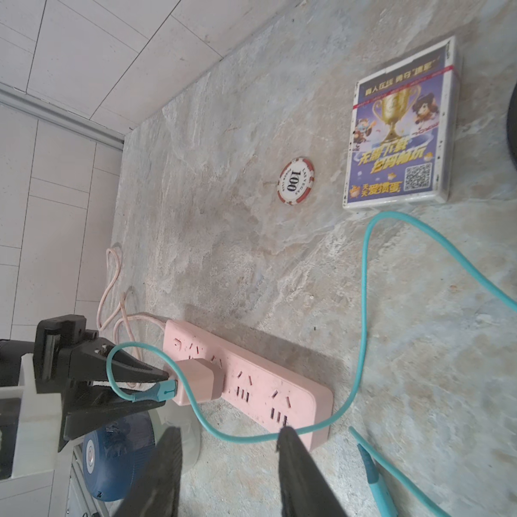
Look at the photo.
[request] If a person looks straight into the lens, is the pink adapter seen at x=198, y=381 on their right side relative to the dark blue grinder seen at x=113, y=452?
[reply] No.
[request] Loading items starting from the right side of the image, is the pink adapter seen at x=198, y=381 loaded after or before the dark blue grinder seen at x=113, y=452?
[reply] Before.
